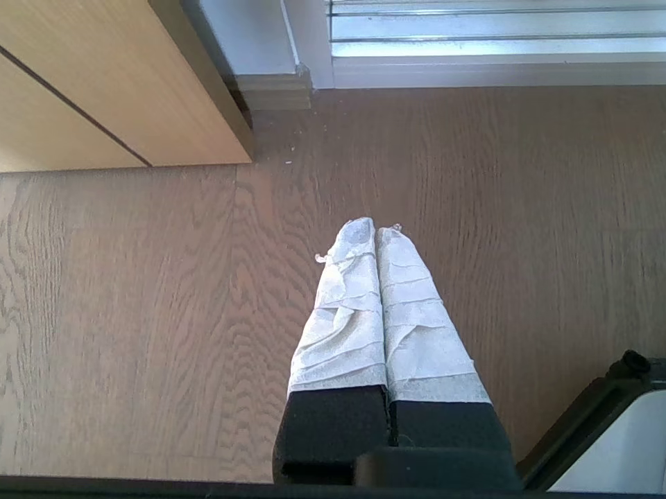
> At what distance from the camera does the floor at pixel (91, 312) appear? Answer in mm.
Along the camera's viewing axis, the floor at pixel (91, 312) is 660 mm out.
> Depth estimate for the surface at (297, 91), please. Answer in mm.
The scene depth at the surface at (297, 91) is 668 mm.
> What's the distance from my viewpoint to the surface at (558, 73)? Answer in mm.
Measured from the camera, the surface at (558, 73) is 670 mm away.
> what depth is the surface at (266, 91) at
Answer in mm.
Seen from the camera, the surface at (266, 91) lies at a depth of 670 mm.
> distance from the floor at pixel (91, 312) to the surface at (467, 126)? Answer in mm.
The straight-line distance between the floor at pixel (91, 312) and the surface at (467, 126) is 627 mm.
